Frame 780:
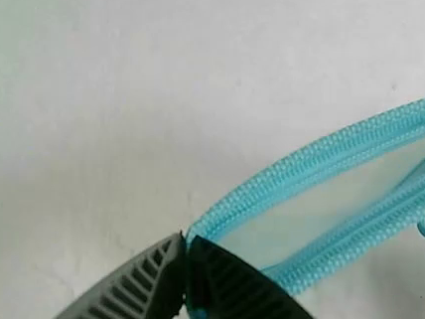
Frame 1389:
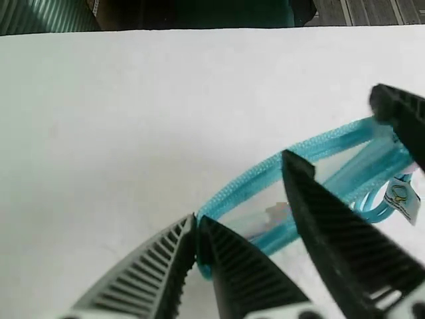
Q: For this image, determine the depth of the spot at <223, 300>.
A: Measured from the camera, the spot at <223, 300> is 9.3 cm away.
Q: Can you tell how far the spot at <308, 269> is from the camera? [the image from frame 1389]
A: The estimated depth of the spot at <308, 269> from the camera is 30.6 cm.
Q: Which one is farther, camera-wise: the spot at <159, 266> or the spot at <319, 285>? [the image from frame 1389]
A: In terms of distance to the camera, between the spot at <159, 266> and the spot at <319, 285> the larger belongs to the spot at <319, 285>.
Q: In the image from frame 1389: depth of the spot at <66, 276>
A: From where the picture was taken, the spot at <66, 276> is about 30.6 cm away.
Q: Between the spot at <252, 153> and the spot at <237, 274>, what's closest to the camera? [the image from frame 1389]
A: Of the spot at <237, 274> and the spot at <252, 153>, the one nearer the lens is the spot at <237, 274>.
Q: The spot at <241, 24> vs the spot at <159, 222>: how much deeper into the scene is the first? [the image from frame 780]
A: The difference in camera distance, the spot at <241, 24> minus the spot at <159, 222>, is 5.7 cm.
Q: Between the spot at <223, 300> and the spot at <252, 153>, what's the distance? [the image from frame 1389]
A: The real-world distance between the spot at <223, 300> and the spot at <252, 153> is approximately 26.5 cm.
